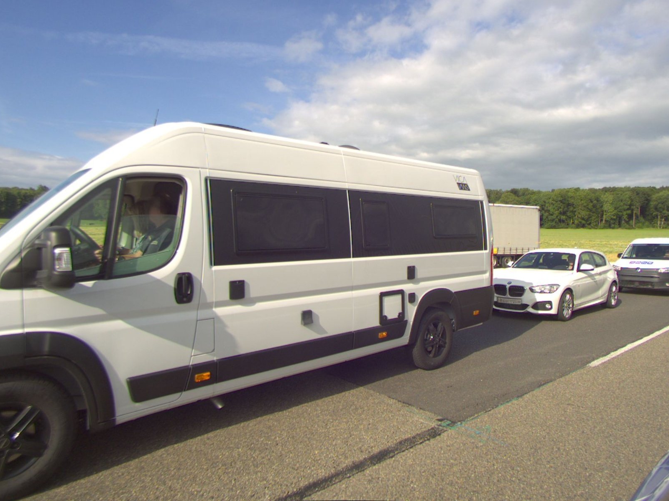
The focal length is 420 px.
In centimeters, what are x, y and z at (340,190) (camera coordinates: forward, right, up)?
(403, 6, 57)

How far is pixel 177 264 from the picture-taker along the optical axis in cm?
306

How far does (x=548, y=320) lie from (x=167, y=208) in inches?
288

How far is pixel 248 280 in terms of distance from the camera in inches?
134

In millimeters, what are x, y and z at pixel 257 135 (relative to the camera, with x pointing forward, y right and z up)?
(3575, -660, 950)

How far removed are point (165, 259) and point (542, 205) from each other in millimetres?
28919

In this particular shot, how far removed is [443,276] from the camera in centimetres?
500

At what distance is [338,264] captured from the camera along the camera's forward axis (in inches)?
157

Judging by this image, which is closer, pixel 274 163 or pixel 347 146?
pixel 274 163

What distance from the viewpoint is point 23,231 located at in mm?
2559

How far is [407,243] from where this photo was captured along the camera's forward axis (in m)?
4.54

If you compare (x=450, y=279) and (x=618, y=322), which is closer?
(x=450, y=279)

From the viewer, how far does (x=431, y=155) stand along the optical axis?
191 inches

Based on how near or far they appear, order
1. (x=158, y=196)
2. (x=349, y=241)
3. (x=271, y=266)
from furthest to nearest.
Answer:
1. (x=349, y=241)
2. (x=271, y=266)
3. (x=158, y=196)

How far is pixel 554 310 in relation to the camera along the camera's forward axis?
7849 mm

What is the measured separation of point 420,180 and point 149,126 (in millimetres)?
2963

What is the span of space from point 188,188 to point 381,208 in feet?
6.83

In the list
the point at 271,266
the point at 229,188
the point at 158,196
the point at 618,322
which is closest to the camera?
the point at 158,196

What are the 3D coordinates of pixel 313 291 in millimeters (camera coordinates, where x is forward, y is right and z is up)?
(3812, -186, -358)

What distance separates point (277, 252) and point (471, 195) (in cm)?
311

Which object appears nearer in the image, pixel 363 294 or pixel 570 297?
pixel 363 294

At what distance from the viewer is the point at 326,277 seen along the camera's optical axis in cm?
390

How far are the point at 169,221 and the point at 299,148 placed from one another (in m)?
1.38
